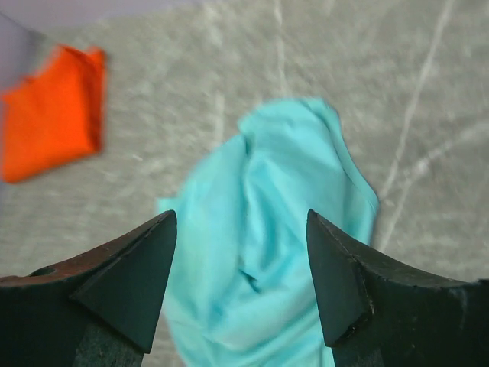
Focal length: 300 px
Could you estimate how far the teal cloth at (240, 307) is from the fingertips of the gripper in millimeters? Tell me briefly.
Something like 186 mm.
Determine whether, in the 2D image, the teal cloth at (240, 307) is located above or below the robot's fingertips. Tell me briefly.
In the 2D image, the teal cloth at (240, 307) is below the robot's fingertips.
